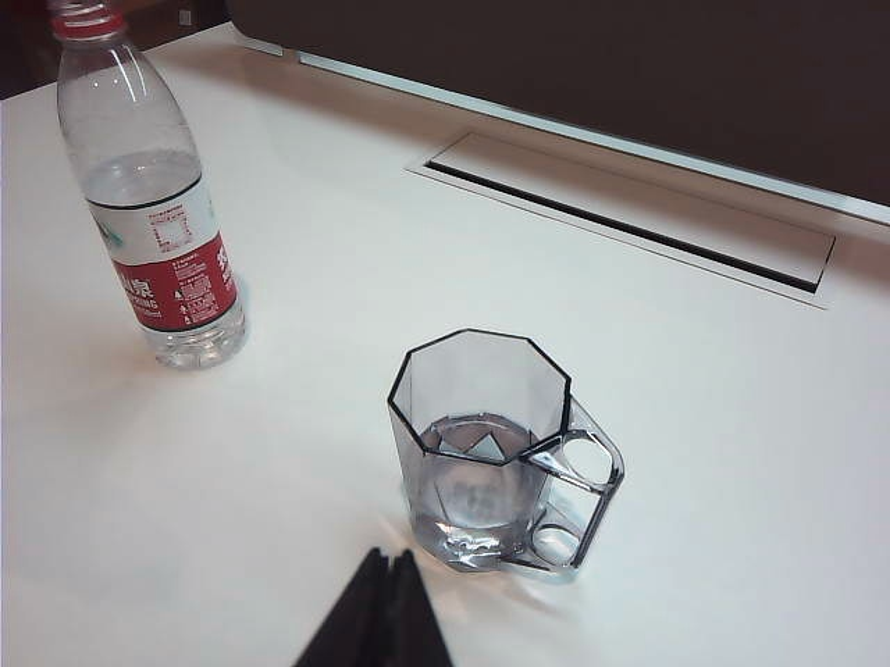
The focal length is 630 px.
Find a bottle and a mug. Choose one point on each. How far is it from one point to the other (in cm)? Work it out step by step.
Bottle: at (146, 195), depth: about 33.5 cm
Mug: at (487, 445), depth: about 32.4 cm
Gap in the image plane: about 22.1 cm
Depth gap = 33.5 - 32.4 = 1.1 cm
Straight-line distance = sqrt(gap in the image plane^2 + depth gap^2) = sqrt(22.1^2 + 1.1^2) = 22.1 cm
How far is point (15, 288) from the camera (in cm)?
48.4
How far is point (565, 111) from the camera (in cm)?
65.5
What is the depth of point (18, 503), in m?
0.345
